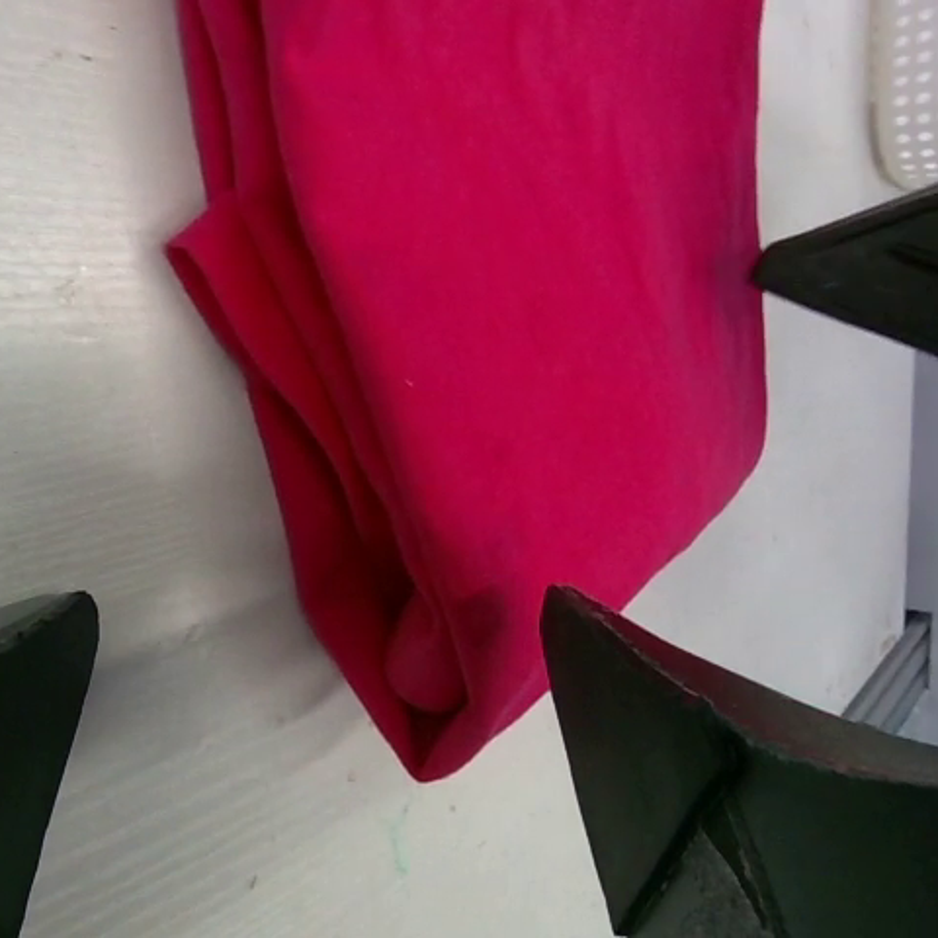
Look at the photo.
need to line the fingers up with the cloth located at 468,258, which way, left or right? right
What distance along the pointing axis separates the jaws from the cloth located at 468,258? 0.065 m
